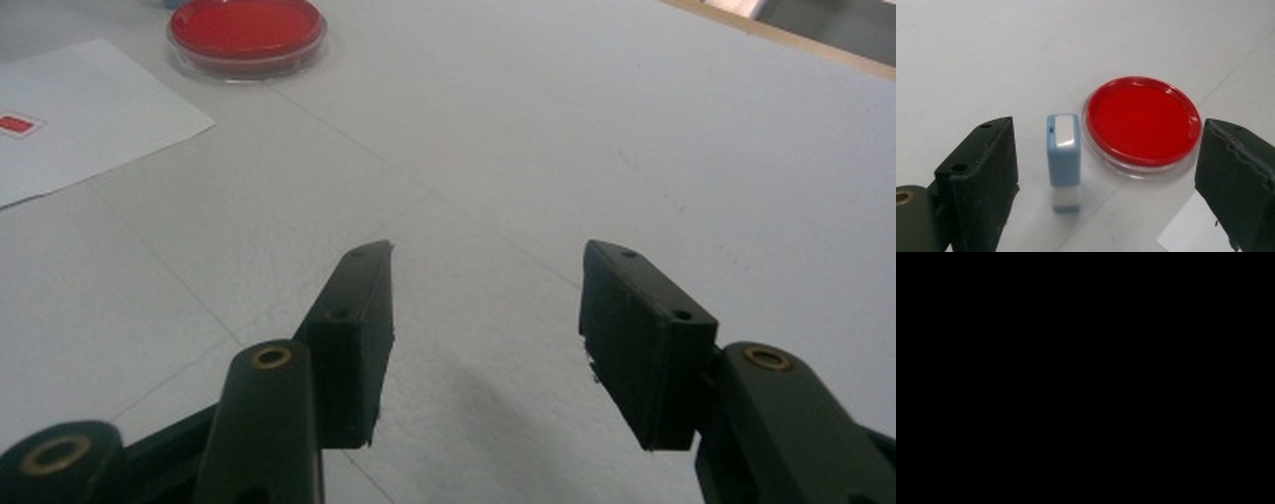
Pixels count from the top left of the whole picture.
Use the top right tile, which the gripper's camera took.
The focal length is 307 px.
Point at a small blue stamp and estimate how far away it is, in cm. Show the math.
Pixel: (1062, 161)
Opposite edges: (1048, 164), (1079, 164)
Apparent span = 1079 - 1048 = 31 px
Actual span ≈ 1.5 cm
Distance from the camera = focal length × actual span / apparent span = 307 × 1.5 / 31 = 14.9 cm
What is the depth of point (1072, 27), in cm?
27.2
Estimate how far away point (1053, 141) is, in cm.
14.9
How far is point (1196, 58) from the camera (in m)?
0.260
